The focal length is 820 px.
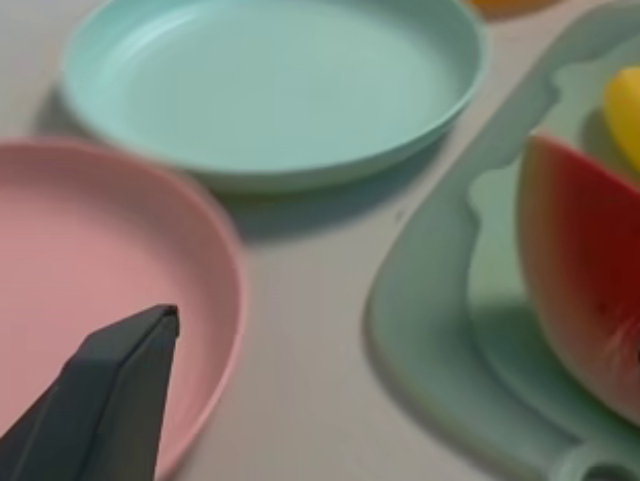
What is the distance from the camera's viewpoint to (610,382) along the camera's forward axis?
24.2 cm

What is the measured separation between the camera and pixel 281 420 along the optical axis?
263 mm

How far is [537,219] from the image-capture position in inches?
10.00

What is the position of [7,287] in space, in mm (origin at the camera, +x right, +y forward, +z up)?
(-116, 304, -18)

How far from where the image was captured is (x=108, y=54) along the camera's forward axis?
0.413m

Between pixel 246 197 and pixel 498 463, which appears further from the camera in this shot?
pixel 246 197

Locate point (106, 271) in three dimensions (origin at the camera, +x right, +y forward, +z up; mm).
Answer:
(-80, 310, -12)

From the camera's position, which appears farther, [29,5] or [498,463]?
[29,5]

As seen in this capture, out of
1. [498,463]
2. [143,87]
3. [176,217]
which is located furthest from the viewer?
[143,87]

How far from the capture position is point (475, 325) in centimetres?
28.3

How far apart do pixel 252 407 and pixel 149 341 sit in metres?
0.160

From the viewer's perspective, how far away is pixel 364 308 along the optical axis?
297 millimetres

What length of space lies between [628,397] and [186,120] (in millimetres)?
236

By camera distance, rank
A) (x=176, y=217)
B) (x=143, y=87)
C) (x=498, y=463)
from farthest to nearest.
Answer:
(x=143, y=87)
(x=176, y=217)
(x=498, y=463)

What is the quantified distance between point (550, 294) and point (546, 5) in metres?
0.267

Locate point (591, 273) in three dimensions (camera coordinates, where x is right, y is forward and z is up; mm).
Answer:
(81, 243, -10)

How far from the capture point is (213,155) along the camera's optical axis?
365 millimetres

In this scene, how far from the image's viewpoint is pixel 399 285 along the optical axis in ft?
0.994

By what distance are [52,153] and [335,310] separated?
0.133 meters

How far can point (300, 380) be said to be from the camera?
0.274 metres

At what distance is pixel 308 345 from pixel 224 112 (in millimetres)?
148

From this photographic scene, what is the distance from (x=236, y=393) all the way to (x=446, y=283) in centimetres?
8.8

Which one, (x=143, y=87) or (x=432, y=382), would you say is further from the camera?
(x=143, y=87)
